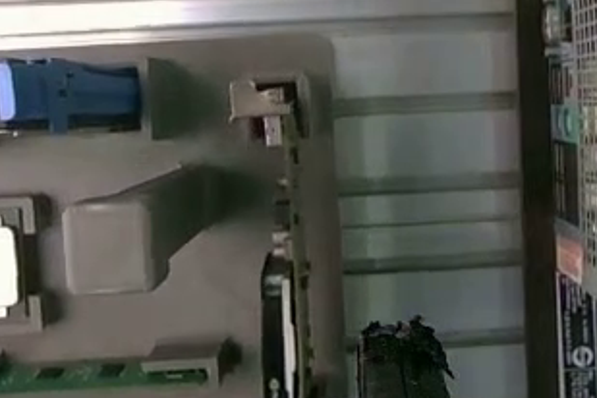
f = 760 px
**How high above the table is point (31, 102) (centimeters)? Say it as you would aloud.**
Sixteen centimetres.

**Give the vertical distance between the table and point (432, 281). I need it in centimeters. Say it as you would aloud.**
Zero centimetres.

